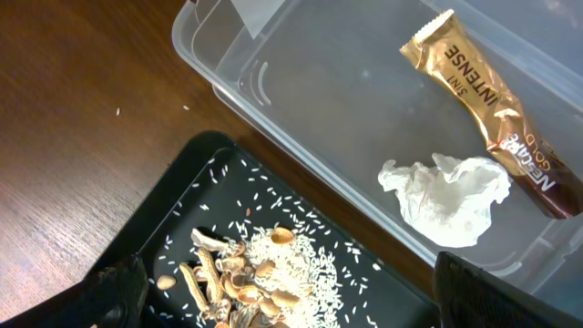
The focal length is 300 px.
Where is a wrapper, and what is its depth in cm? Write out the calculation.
Position in the image: (483, 91)
Edges: (423, 26), (567, 218)
Size in the image = √((567 - 423)² + (218 - 26)²) = 240 px
Actual size ≈ 18.2 cm
Depth = focal length · actual size / size in the image = 300 · 18.2 / 240 = 22.8 cm
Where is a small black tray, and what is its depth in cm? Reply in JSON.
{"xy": [183, 219], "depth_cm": 27.6}
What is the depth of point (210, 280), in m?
0.27
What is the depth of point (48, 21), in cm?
30.5
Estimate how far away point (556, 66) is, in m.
0.25
